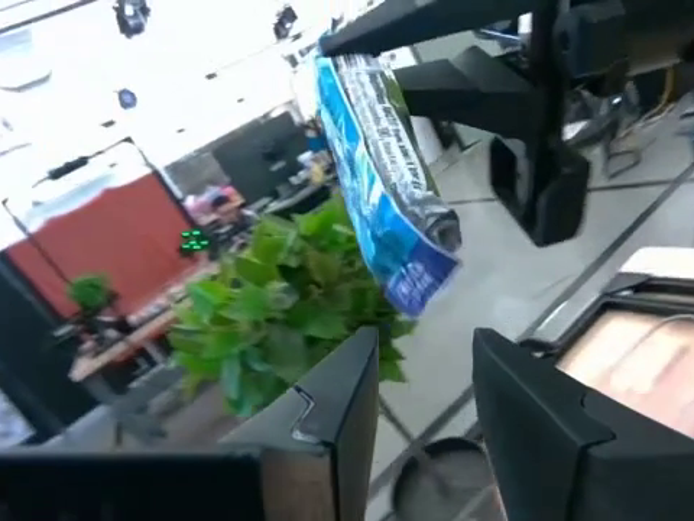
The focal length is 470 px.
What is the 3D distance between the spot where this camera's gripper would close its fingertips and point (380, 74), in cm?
9.3

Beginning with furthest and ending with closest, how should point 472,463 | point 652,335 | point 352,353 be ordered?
point 652,335 → point 472,463 → point 352,353

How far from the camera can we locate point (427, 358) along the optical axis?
8.989ft

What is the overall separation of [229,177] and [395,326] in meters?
3.611

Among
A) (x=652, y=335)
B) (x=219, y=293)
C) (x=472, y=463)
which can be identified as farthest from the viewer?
(x=652, y=335)

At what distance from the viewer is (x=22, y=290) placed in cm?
342.2

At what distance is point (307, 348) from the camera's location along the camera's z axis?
12.51 inches

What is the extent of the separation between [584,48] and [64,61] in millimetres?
4371

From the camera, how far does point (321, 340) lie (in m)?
0.320

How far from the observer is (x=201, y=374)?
0.357m

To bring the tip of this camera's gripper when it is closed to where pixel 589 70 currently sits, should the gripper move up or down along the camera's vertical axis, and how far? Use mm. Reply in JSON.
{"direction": "up", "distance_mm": 86}

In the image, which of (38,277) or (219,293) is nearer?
(219,293)

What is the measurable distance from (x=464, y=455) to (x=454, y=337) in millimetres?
2307

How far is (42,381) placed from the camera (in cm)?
358.5

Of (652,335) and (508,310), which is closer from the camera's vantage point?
(652,335)

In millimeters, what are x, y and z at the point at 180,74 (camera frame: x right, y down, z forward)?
(-1355, -1516, 3928)

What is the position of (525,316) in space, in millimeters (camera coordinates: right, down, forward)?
(1000, 312, 2548)

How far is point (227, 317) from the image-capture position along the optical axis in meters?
0.323

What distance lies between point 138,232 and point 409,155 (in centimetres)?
364.6

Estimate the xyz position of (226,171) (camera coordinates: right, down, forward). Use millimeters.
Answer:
(-939, -697, 3758)

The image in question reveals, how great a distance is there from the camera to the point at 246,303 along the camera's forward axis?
326mm

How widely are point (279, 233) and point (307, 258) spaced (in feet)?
0.154

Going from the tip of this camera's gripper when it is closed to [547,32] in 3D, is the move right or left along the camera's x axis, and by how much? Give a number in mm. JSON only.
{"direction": "right", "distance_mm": 53}

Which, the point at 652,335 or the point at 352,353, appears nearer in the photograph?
the point at 352,353

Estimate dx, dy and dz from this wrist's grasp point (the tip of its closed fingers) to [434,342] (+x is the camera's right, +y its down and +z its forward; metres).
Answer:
(0.522, 0.483, 2.741)

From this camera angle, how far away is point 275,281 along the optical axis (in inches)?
13.04

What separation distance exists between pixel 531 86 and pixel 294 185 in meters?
3.764
